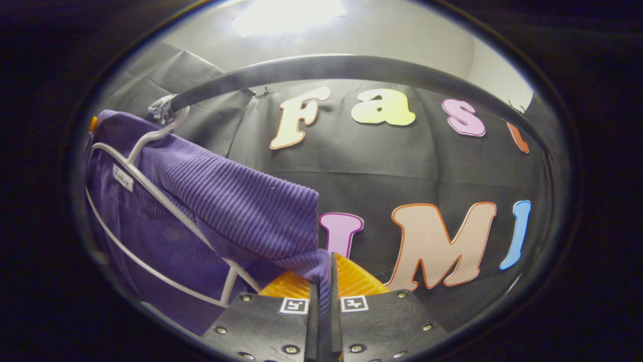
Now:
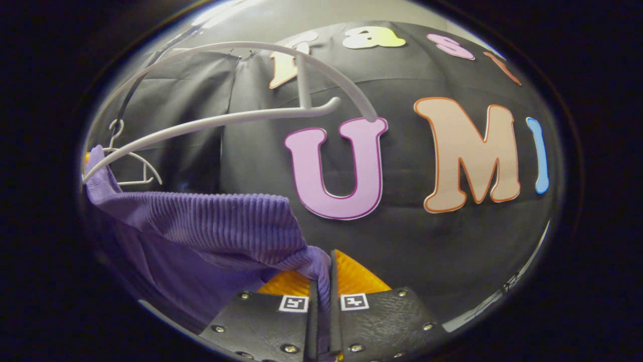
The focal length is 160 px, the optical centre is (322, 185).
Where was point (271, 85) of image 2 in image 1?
[272, 145]
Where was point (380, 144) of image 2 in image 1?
[352, 240]
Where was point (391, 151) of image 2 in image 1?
[360, 247]
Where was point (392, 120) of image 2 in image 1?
[369, 220]
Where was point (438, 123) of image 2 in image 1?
[409, 232]
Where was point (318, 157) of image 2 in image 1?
hidden
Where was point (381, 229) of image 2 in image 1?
hidden
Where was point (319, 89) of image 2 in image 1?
[313, 169]
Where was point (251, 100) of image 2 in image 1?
[251, 152]
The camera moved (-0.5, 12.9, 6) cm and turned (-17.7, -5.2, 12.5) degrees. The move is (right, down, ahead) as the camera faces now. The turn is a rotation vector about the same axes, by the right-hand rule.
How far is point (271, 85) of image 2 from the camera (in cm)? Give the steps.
Match in image 1: (272, 145)
Lens distortion: too large to triangulate
Estimated depth ≈ 51.2 cm
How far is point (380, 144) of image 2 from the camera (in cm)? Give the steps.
Match in image 1: (352, 240)
Lens distortion: too large to triangulate
Estimated depth ≈ 36.3 cm
